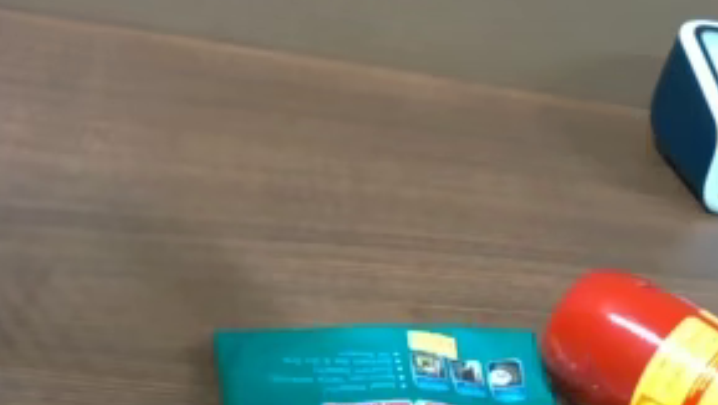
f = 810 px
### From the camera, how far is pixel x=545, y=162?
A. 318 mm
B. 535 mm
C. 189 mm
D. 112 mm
B.

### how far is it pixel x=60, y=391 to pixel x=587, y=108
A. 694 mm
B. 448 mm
B.

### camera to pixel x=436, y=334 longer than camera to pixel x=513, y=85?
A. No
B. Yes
A.

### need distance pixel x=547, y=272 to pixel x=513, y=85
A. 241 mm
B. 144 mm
A.

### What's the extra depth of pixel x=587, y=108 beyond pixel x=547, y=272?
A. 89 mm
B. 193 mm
B.

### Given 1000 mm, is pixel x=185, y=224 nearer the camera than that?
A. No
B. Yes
B.

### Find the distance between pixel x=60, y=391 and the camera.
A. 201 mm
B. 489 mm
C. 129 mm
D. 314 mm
D.

